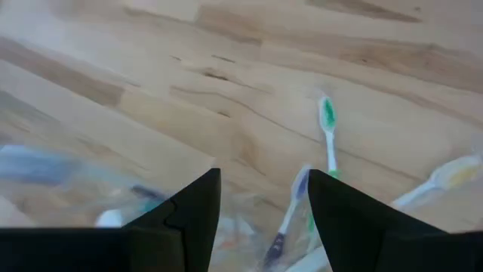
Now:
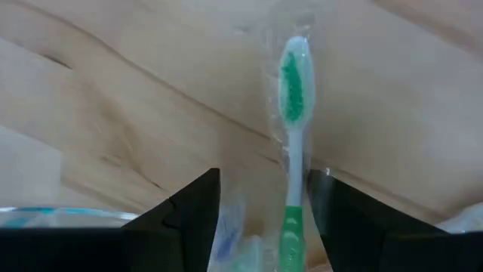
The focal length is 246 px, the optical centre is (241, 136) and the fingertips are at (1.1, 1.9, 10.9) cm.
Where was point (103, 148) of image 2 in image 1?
[236, 155]
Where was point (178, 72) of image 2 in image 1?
[280, 116]
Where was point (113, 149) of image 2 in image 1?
[242, 155]
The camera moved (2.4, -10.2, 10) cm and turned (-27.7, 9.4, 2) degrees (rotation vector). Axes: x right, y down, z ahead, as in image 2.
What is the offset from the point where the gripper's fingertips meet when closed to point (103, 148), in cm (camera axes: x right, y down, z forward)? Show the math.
Match in image 1: (236, 155)
Lens distortion: small
Corrected for the turn = (236, 155) rotated by (27.7, -9.4, -2) degrees = (191, 30)
Disparity in y = 30 - 148 = -118 px
Pixels from centre = 30 - 136 = -106 px
Depth = (focal length × move down - pixels from centre × move ahead) / disparity = (246 × (-10.2) - (-106) × 10) / (-118) = (-2509.2 - (-1060)) / (-118) = -1449.2 / (-118) = 12.3 cm
Right of the camera = (x - centre x) × depth / focal length = (103 - 241) × 12.3 / 246 = -6.9 cm
Down from the camera = (y - centre y) × depth / focal length = (148 - 136) × 12.3 / 246 = 0.6 cm
Offset = (right, down, depth) - fingertips = (-6.9, 0.6, 12.3) - (1.1, 1.9, 10.9) = (-8.0, -1.3, 1.4) cm
Between the fingers? no
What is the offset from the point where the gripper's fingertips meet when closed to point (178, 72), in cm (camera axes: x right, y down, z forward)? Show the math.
Match in image 1: (280, 116)
Lens distortion: small
Corrected for the turn = (280, 116) rotated by (27.7, -9.4, -2) degrees = (239, -20)
Disparity in y = -20 - 72 = -92 px
Pixels from centre = -20 - 136 = -156 px
Depth = (focal length × move down - pixels from centre × move ahead) / disparity = (246 × (-10.2) - (-156) × 10) / (-92) = (-2509.2 - (-1560)) / (-92) = -949.2 / (-92) = 10.3 cm
Right of the camera = (x - centre x) × depth / focal length = (178 - 241) × 10.3 / 246 = -2.6 cm
Down from the camera = (y - centre y) × depth / focal length = (72 - 136) × 10.3 / 246 = -2.7 cm
Offset = (right, down, depth) - fingertips = (-2.6, -2.7, 10.3) - (1.1, 1.9, 10.9) = (-3.7, -4.6, -0.6) cm
Between the fingers? no
